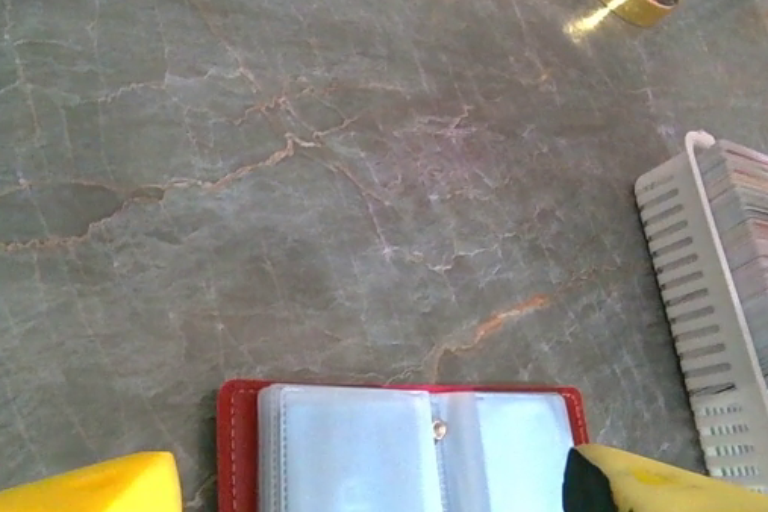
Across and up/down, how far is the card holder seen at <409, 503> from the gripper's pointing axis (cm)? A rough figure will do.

right: 1; down: 7

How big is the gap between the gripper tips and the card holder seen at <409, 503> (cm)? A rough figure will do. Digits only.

9

